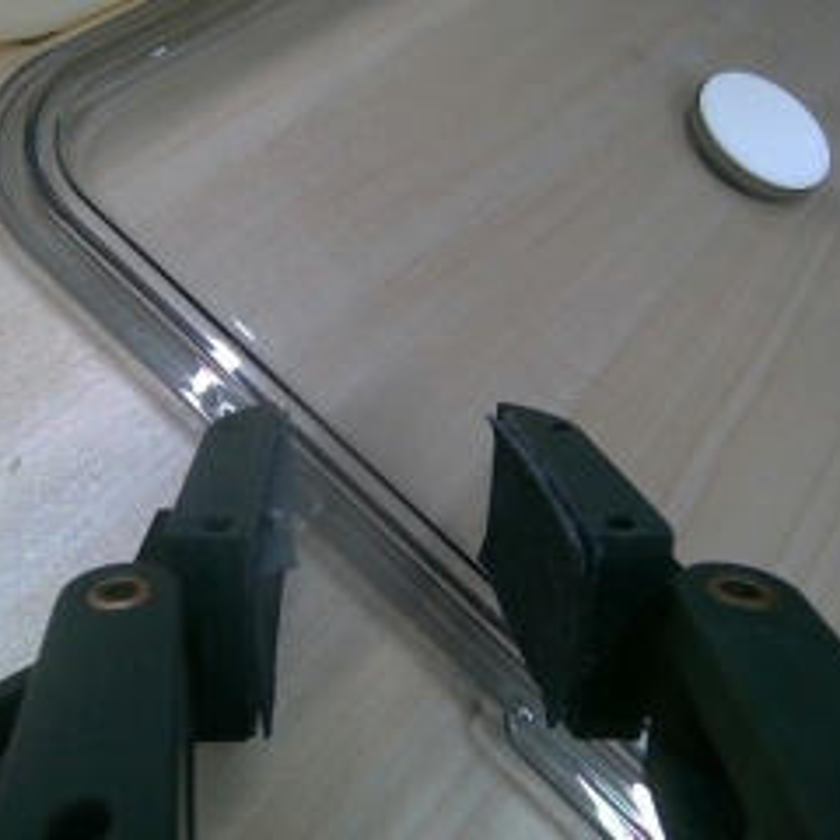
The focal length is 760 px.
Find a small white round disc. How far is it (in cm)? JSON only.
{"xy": [764, 131], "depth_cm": 17.7}
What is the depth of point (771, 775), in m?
0.05
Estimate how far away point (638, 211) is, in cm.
16.3
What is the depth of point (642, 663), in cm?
7.1
